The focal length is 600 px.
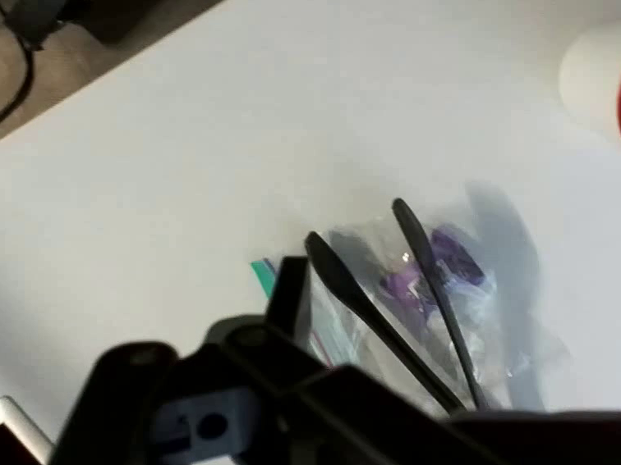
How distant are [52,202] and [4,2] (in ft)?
3.384

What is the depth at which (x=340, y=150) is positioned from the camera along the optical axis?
39.6 cm

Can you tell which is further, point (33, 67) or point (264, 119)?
point (33, 67)

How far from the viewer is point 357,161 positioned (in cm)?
39.8

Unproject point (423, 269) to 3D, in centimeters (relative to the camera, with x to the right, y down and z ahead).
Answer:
(7.1, 2.3, 37.3)

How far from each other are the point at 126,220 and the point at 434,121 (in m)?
0.217

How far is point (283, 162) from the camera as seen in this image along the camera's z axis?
40.1cm

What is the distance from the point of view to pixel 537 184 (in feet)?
1.301

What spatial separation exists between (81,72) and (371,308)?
1077mm

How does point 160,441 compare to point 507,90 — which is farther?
point 507,90

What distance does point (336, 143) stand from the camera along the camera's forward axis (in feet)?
1.294

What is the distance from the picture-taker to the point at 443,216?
1.337 feet

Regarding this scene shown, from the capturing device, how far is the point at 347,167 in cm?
39.9

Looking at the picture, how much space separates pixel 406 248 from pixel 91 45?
106.8 cm

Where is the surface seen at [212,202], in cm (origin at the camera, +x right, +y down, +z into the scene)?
(-6.6, -2.0, 41.3)

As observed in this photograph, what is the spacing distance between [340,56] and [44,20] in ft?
2.994

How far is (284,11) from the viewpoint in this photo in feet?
1.212

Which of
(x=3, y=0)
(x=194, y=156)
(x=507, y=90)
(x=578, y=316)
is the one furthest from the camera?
(x=3, y=0)

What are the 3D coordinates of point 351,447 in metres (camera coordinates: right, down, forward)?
(0.006, 0.030, 0.083)

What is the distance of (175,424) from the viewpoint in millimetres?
111

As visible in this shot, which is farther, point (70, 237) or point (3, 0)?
point (3, 0)

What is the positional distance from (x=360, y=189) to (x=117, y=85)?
16.9 cm

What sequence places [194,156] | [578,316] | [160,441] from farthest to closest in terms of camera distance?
[578,316] > [194,156] > [160,441]
